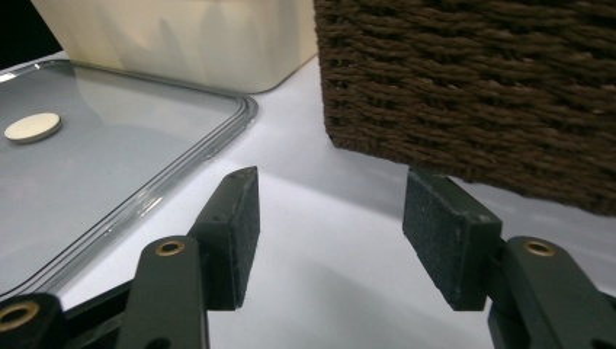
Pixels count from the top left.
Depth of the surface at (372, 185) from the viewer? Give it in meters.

roughly 0.170 m

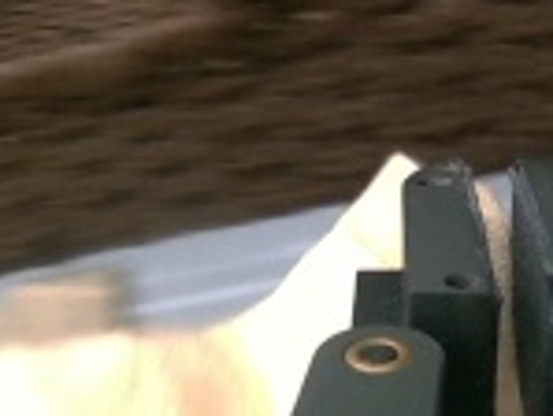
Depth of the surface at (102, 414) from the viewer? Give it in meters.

roughly 0.188 m

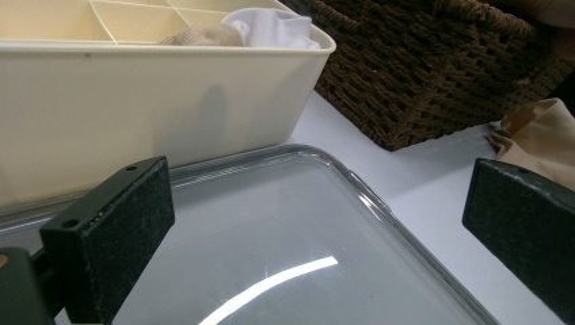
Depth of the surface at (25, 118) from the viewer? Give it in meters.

roughly 0.107 m

